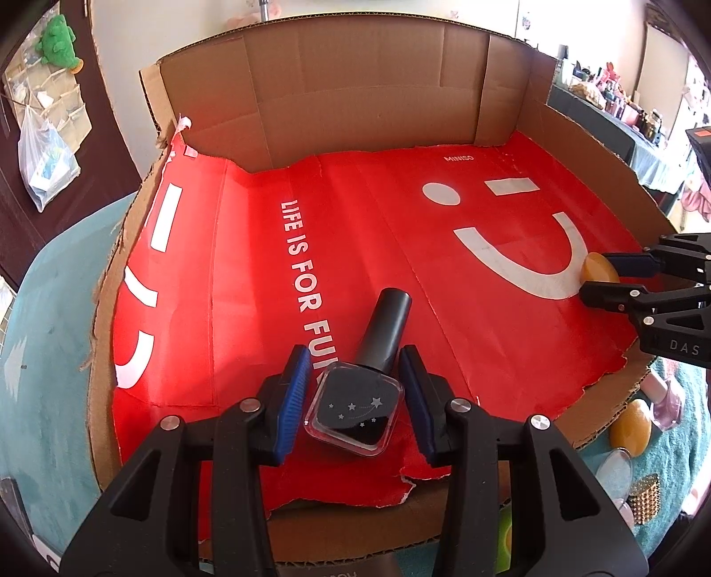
### For the cardboard box @ (355, 97) and the red liner @ (249, 275), how much farther from the camera is the first in cm? Roughly is fine. Tell me briefly.
By about 4 centimetres.

### Is the black cap @ (386, 328) less than 5.2 centimetres out from the lens?
nope

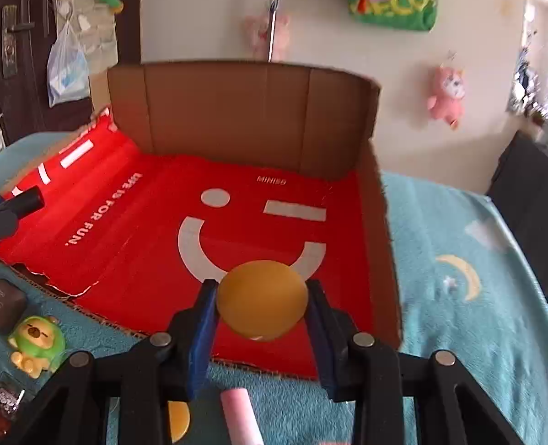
### For the spot at (117, 236) and the spot at (188, 419), how much farther from the camera is the first in cm? Roughly is fine. Tell me briefly.
By about 12 centimetres.

### Is the spot at (46, 257) less than 10 centimetres out from the lens?
nope

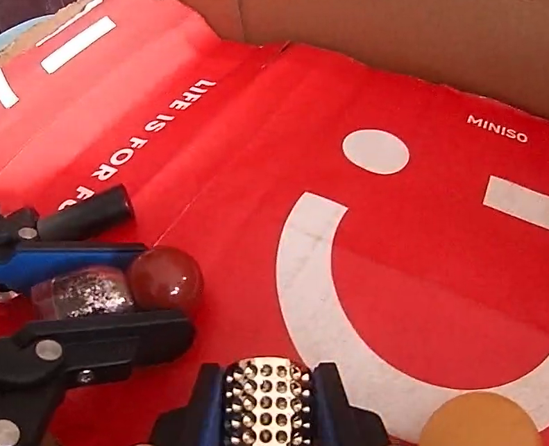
### For the spot at (503, 27) and the studded silver cylinder @ (266, 419), how much farther from the camera is the first in cm? Roughly is fine. Tell me briefly.
By about 9 centimetres.

### Is the spot at (219, 128) less than 50 centimetres out from the lens?
yep

